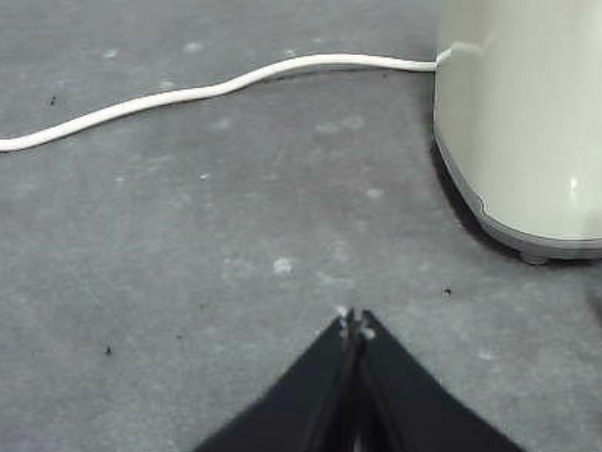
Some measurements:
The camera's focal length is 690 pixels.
Input: Compute the depth of the point at column 275, row 263 in camera coordinates.
Output: Roughly 33.1 centimetres from the viewpoint.
Input: Depth to the point at column 141, row 376, please.
Output: Estimated at 28.1 centimetres.
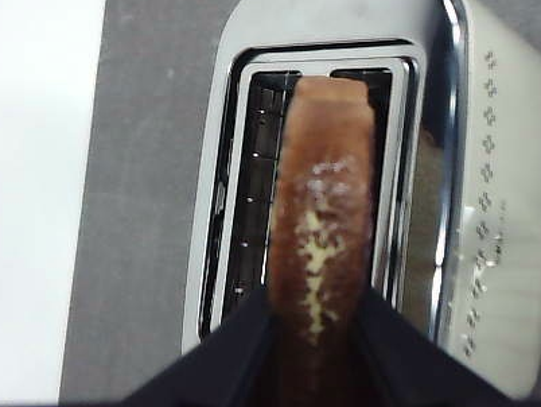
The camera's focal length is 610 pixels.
Input: Compute the depth of the point at column 456, row 318 in camera coordinates.
Output: Roughly 26.8 centimetres from the viewpoint.
Input: Depth to the point at column 397, row 115, please.
Output: Estimated at 27.1 centimetres.
